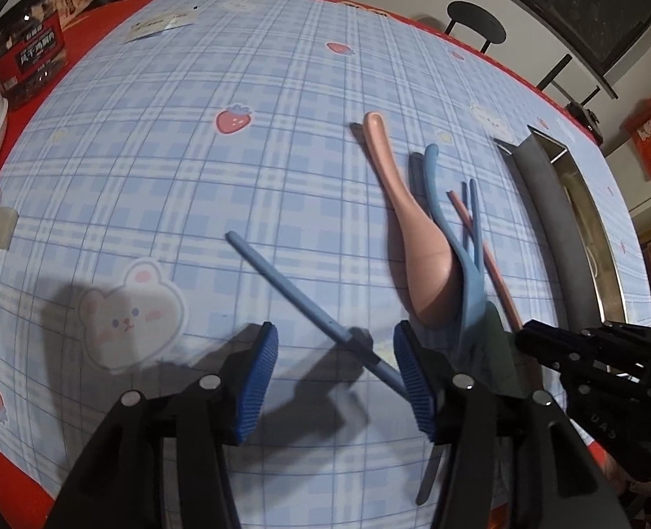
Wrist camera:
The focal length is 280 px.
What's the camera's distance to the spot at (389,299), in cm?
The camera is separated from the spot at (389,299) by 14.9 cm.
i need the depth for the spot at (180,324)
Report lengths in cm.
In camera coordinates, the spot at (180,324) has a depth of 12.1 cm.
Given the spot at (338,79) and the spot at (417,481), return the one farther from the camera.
Given the spot at (338,79) and the spot at (417,481), the farther one from the lens is the spot at (338,79).
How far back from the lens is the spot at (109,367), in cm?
Looking through the camera, the spot at (109,367) is about 10.3 cm away.
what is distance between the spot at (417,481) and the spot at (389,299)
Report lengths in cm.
As the crow flies, the spot at (417,481) to the spot at (389,299) is 11.0 cm.
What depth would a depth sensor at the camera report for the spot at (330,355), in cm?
By my estimate, the spot at (330,355) is 13.3 cm from the camera.
